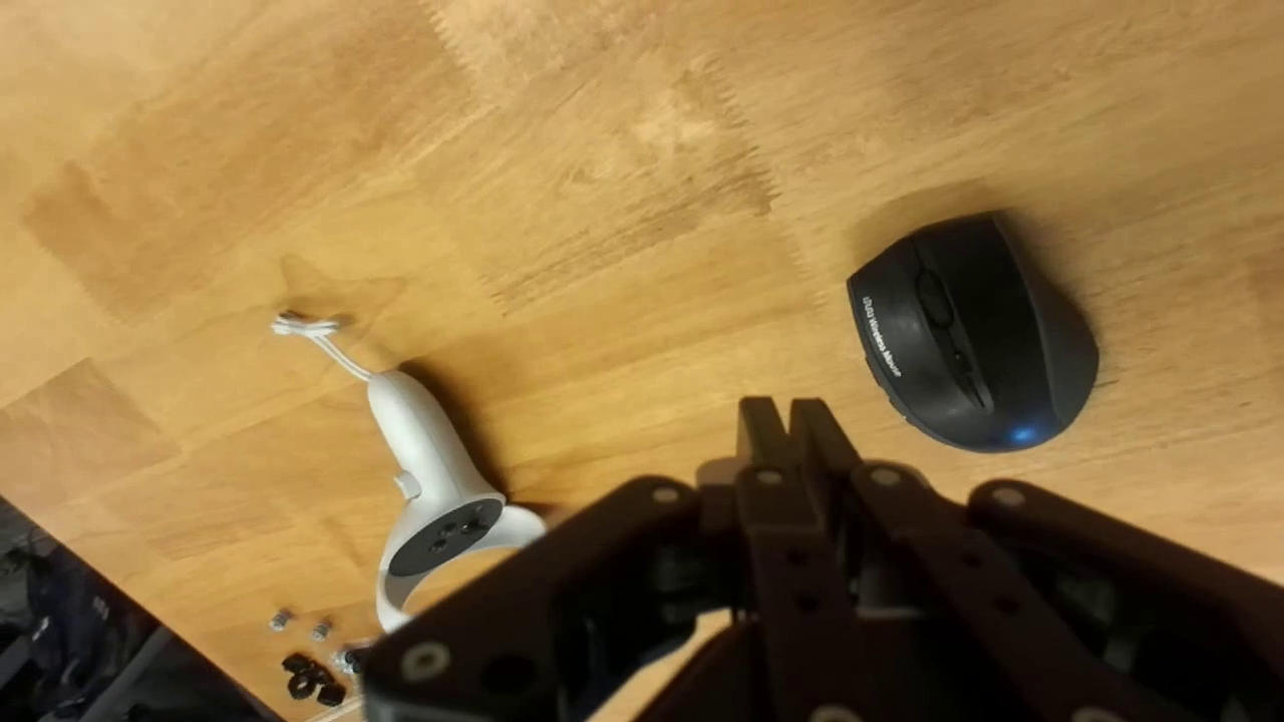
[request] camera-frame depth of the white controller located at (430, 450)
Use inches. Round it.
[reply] Roughly 14 in
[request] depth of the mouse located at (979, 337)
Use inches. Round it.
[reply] Roughly 10 in
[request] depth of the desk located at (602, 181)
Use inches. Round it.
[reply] Roughly 11 in
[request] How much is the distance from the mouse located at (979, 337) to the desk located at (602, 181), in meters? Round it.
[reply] Roughly 0.15 m
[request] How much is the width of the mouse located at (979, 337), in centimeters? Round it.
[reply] Roughly 7 cm
